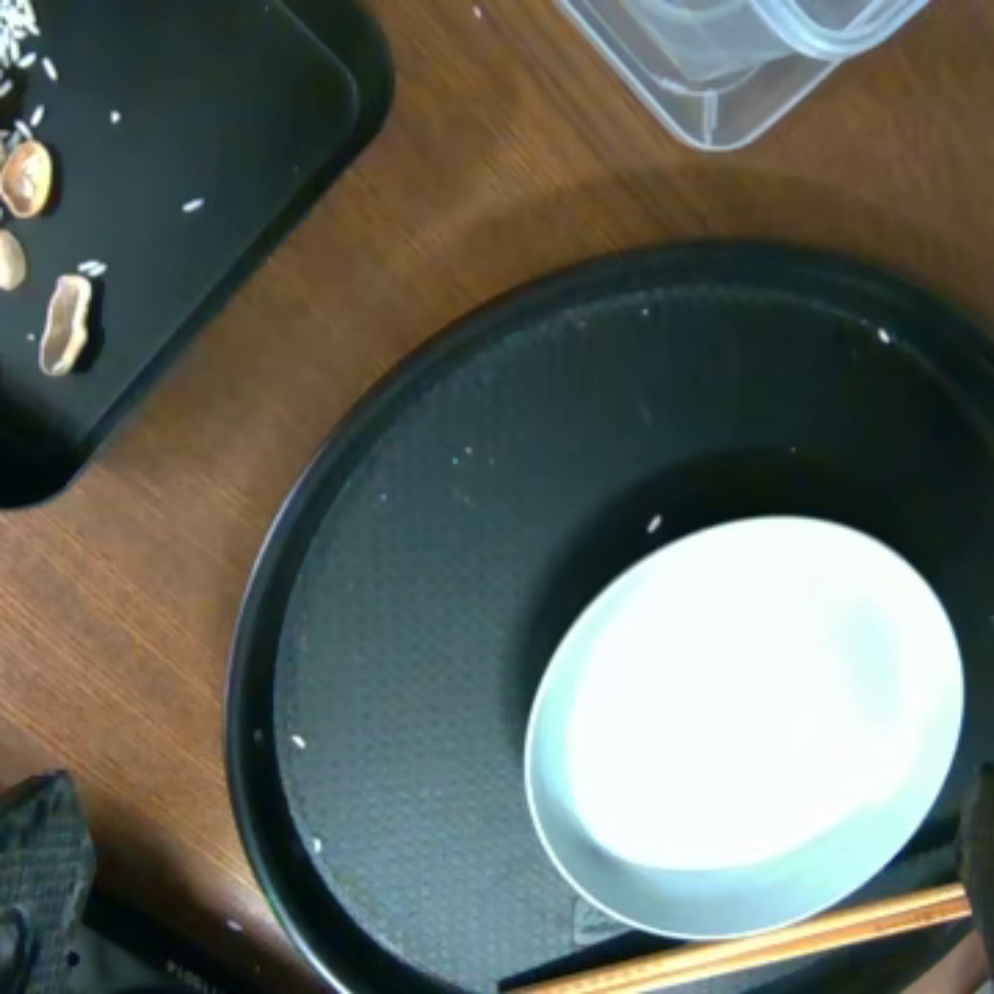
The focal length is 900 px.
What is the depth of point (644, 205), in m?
0.325
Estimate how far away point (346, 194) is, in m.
0.305
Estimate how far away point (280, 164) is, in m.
0.297
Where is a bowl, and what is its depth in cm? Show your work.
Position in the image: (741, 735)
Opposite edges: (580, 892), (906, 566)
Size in pixels = sqrt((906 - 580)^2 + (892 - 566)^2) = 461 px
Physical size ≈ 19.1 cm
Distance = focal length * physical size / size in pixels = 900 * 19.1 / 461 = 37.3 cm
